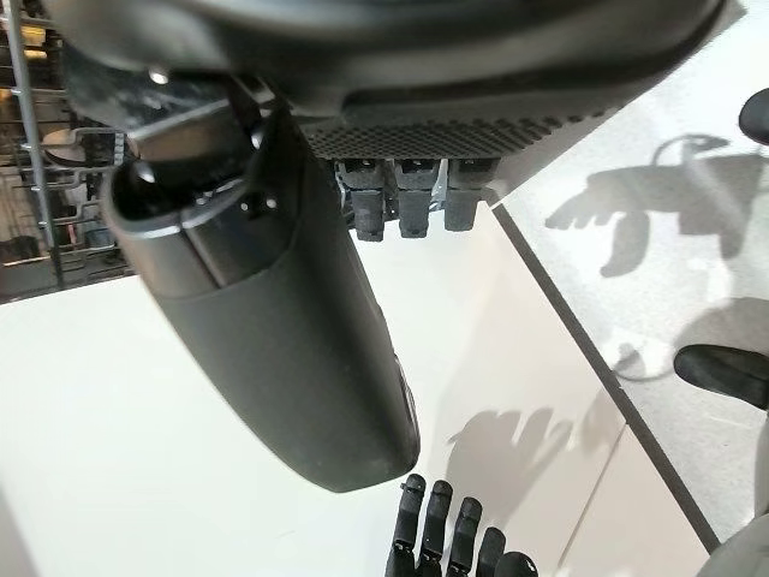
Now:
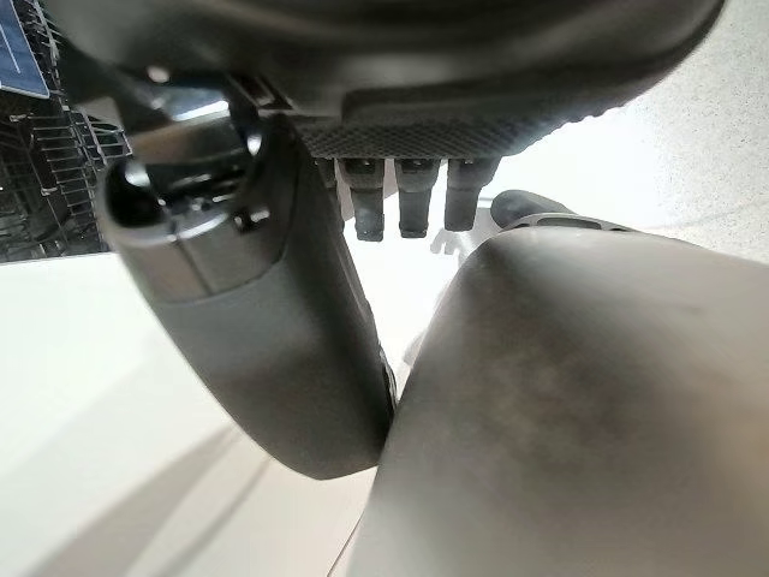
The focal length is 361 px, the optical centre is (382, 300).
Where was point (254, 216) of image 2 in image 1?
moved
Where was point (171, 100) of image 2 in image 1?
moved
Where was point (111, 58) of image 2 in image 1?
on the gripper
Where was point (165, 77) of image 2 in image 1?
on the gripper
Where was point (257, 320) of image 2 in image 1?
moved
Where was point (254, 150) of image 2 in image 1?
moved
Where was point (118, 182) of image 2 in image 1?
on the gripper
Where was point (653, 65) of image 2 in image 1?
on the gripper
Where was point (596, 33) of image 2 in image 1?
on the gripper
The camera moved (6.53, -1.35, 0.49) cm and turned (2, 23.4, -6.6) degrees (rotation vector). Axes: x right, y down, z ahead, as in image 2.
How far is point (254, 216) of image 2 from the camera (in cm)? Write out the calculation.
In image 1: it moved, so can't triangulate
Depth: about 4.7 cm
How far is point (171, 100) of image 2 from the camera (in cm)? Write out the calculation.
In image 1: it moved, so can't triangulate
Depth: about 4.6 cm
